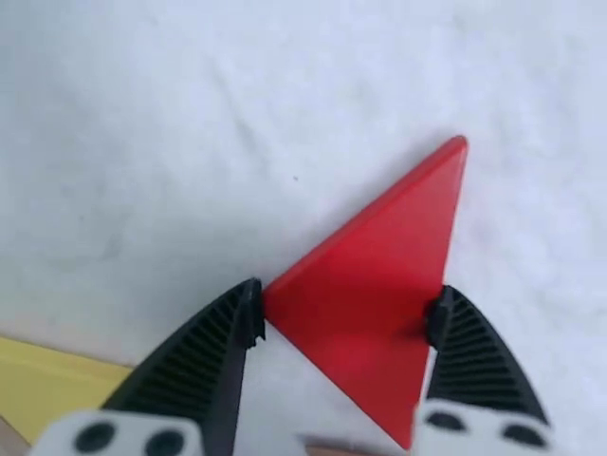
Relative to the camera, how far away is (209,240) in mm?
119

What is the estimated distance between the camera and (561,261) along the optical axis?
11.3 cm

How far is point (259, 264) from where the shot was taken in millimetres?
120

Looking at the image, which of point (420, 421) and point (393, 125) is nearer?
point (420, 421)

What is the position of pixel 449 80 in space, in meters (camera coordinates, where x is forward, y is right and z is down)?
(0.099, 0.031, -0.034)

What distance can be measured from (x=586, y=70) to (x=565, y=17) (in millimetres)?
13

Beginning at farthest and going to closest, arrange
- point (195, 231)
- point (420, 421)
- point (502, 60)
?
point (195, 231), point (502, 60), point (420, 421)

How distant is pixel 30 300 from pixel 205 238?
6.0 centimetres

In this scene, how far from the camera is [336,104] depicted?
0.103 metres

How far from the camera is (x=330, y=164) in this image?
108 mm

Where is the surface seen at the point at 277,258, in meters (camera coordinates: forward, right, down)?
(0.119, -0.010, 0.008)

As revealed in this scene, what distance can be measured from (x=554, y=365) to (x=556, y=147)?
0.064m

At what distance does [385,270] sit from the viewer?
11.2 cm

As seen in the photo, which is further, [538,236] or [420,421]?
[538,236]

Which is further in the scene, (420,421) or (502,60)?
(502,60)

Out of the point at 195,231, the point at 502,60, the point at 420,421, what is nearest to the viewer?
the point at 420,421

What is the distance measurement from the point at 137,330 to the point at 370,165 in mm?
86

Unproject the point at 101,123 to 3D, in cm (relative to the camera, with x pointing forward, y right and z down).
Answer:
(10.9, -5.4, -2.7)

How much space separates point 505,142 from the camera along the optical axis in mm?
103

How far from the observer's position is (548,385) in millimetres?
128

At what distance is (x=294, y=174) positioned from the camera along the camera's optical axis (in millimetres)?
110

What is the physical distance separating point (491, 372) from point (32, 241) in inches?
4.91

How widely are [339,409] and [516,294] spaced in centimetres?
6.5
